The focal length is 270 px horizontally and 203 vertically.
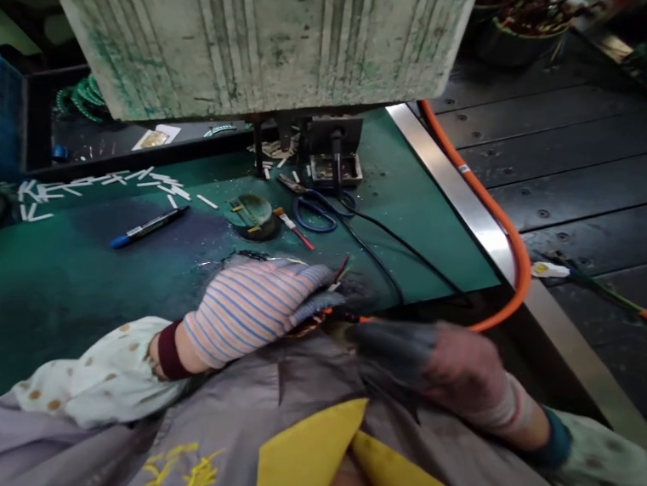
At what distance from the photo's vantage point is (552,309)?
41.0 cm

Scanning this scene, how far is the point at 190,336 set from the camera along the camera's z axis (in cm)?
19.9

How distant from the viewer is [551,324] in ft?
1.316

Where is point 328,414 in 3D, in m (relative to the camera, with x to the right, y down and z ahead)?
(0.001, 0.156, 0.189)

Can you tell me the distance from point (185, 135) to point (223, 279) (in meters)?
0.392

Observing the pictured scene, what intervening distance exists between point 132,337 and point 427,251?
1.248 ft

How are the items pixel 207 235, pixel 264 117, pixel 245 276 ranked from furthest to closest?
pixel 207 235, pixel 264 117, pixel 245 276

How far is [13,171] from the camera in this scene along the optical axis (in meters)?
0.330

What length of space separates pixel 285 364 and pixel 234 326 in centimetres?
14.7

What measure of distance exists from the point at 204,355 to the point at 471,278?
36.0 centimetres

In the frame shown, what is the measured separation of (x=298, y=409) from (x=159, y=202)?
0.394m

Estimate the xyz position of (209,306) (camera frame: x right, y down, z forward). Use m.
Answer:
(-0.096, 0.070, 0.211)

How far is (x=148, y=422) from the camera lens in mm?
231

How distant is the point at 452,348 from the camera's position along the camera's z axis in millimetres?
220

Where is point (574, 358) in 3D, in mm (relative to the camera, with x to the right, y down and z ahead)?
(302, 188, 392)

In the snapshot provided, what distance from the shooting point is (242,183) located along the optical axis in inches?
16.35

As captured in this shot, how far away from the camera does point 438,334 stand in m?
0.232

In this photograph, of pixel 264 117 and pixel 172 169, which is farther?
pixel 172 169

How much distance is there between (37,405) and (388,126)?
63.6 cm

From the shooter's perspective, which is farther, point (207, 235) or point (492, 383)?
point (207, 235)

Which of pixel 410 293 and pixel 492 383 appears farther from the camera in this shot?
pixel 410 293

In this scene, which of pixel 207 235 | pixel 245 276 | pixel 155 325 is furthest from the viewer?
pixel 207 235

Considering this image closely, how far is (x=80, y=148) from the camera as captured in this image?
0.400 meters
